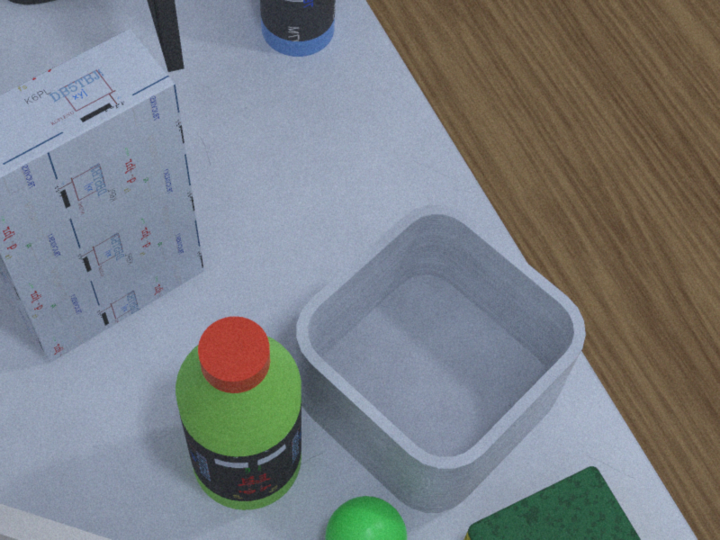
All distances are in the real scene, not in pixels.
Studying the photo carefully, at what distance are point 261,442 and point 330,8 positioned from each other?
0.305 m

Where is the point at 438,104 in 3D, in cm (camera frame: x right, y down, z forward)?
(10.1, -21.1, 155.6)

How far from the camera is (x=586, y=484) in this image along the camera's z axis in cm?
59.4

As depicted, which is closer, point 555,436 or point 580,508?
point 580,508

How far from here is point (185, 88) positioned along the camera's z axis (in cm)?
74.0

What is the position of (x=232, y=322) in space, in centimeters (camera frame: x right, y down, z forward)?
(-5.4, 2.2, 51.7)

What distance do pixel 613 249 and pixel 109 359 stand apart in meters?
0.926

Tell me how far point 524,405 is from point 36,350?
265 millimetres

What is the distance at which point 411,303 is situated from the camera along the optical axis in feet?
2.214

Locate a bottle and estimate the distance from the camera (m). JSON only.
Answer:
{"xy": [241, 414], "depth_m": 0.525}

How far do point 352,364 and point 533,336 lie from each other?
3.86 inches

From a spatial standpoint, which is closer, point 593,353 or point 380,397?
point 380,397

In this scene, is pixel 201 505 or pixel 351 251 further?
pixel 351 251

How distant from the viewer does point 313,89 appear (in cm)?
74.4

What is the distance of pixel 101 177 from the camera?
21.55 inches

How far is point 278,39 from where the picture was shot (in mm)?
744

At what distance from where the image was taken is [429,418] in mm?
643

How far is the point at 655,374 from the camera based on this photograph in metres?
1.392
